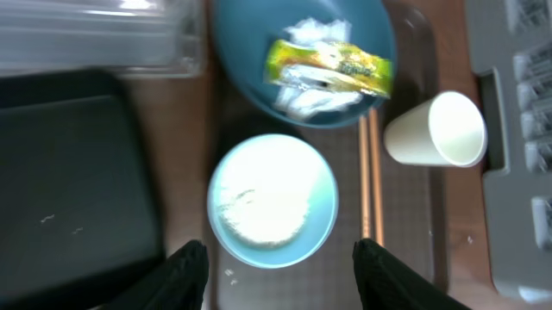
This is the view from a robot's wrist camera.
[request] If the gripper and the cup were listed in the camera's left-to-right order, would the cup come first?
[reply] no
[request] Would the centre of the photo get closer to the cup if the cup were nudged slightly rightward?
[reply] no
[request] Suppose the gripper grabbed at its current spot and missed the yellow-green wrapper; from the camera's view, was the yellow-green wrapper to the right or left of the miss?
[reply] right
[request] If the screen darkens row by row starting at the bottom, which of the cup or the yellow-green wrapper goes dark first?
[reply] the cup
